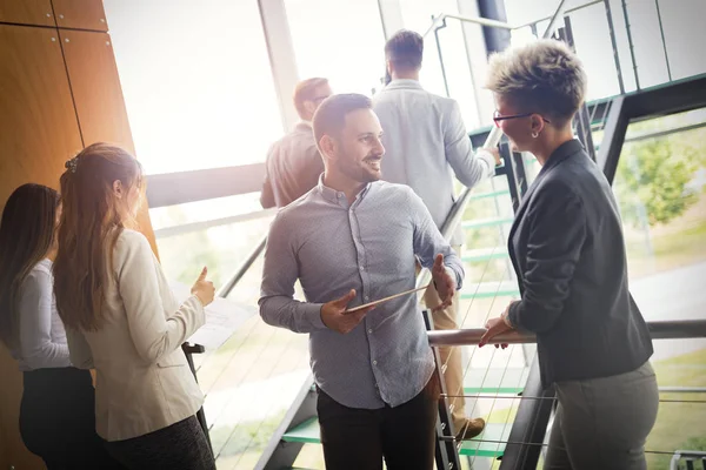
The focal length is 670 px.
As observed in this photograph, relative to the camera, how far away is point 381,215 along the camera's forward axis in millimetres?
1949

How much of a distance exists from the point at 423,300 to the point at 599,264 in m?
1.11

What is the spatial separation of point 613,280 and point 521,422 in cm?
78

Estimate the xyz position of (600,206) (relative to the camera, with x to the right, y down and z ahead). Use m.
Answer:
(0.56, -0.07, 1.52)

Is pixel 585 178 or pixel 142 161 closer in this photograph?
pixel 585 178

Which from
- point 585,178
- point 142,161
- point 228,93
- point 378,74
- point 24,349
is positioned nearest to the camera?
point 585,178

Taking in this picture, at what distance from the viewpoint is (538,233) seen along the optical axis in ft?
5.07

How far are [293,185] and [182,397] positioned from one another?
903 millimetres

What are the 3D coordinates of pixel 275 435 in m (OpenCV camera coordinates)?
(-0.34, 0.88, 2.92)

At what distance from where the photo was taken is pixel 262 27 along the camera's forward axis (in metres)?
4.06

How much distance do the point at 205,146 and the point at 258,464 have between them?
1502 mm

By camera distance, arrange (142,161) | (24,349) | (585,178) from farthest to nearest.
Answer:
(142,161), (24,349), (585,178)

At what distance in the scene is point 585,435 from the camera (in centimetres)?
162

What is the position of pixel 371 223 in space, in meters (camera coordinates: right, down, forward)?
(0.05, -0.03, 1.94)

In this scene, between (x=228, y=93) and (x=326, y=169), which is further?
(x=228, y=93)

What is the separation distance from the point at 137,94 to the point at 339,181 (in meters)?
1.30

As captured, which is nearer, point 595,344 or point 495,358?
point 595,344

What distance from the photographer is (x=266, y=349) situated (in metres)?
4.18

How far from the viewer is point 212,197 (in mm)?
3359

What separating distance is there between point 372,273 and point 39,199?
956 mm

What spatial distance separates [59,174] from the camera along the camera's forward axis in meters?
1.94

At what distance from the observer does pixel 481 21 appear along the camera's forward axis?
13.3ft

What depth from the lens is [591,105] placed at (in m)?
3.65
